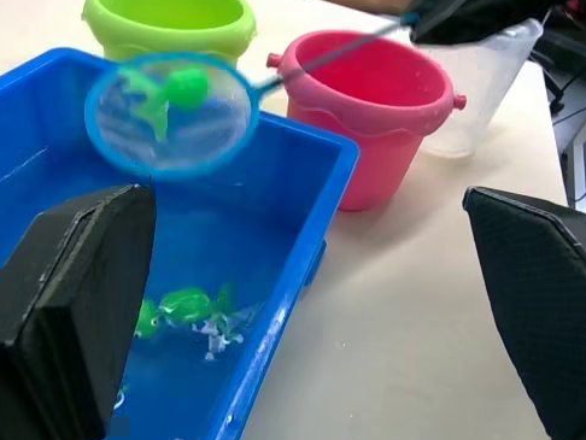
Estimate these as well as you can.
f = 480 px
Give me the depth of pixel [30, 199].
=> Pixel [30, 199] lies at roughly 27.9cm from the camera.
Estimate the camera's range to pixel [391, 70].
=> The photo places pixel [391, 70] at a depth of 33.2cm.
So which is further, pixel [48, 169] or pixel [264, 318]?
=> Comparing pixel [48, 169] with pixel [264, 318], the object at greater depth is pixel [48, 169].
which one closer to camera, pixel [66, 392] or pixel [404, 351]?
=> Of pixel [66, 392] and pixel [404, 351], the shallower in depth is pixel [66, 392].
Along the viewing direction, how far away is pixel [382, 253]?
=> Looking through the camera, pixel [382, 253] is about 31.5cm away.
